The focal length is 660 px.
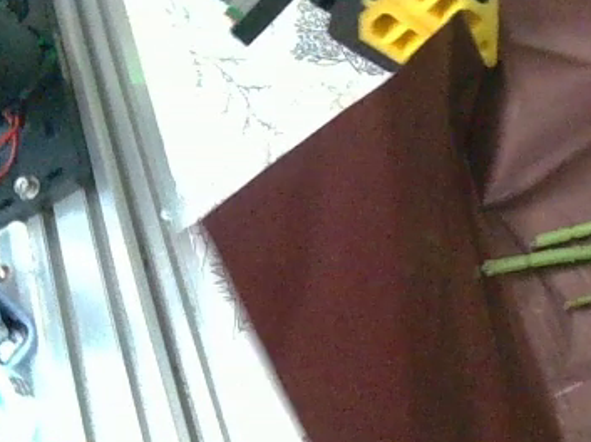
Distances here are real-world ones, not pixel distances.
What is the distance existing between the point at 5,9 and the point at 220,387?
261 mm

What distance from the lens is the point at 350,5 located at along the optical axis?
227mm

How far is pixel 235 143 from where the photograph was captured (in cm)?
35.0

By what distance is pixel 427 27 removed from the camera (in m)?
0.23

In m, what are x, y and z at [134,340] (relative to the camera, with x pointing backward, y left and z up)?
(-0.328, 0.078, -0.059)

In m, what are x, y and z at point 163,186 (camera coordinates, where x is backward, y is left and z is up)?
(-0.359, 0.070, 0.018)

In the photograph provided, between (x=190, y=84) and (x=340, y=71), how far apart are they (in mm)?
93

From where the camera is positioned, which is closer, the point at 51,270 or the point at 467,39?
the point at 467,39

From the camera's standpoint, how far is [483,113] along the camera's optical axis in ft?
0.95

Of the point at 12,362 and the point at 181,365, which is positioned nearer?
the point at 181,365

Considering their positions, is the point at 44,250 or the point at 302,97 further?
the point at 44,250

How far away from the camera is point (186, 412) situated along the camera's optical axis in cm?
30.1

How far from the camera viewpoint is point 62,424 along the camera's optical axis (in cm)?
32.5

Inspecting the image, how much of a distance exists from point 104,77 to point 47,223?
0.312 ft

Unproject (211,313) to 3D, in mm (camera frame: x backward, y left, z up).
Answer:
(-316, 39, -44)

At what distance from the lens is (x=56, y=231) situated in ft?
1.25

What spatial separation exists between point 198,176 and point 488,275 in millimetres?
166

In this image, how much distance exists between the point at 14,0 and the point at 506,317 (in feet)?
1.22

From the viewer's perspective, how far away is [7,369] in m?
0.34

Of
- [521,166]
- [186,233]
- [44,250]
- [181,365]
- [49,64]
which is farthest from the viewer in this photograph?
[49,64]

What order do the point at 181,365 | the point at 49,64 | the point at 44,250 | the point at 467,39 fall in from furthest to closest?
the point at 49,64 → the point at 44,250 → the point at 181,365 → the point at 467,39

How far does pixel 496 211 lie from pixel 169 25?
23.7 cm

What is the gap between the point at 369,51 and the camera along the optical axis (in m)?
0.24
